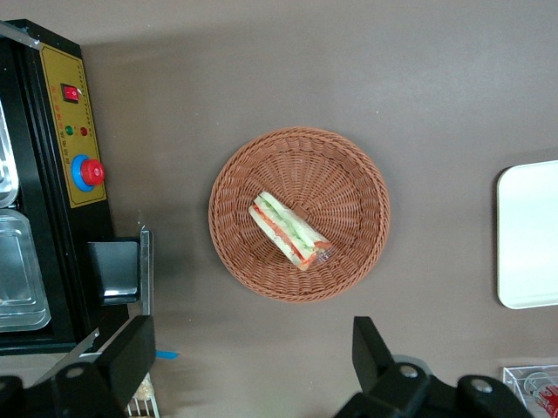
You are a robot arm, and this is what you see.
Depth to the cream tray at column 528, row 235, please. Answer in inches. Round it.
approx. 23 inches
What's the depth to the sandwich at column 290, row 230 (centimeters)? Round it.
approx. 51 centimeters
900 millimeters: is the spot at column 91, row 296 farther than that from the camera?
no
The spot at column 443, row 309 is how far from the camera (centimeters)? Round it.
approx. 63 centimeters
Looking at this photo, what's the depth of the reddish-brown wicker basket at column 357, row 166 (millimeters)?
approx. 536 millimeters
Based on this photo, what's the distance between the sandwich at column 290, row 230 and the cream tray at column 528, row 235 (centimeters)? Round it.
approx. 43 centimeters
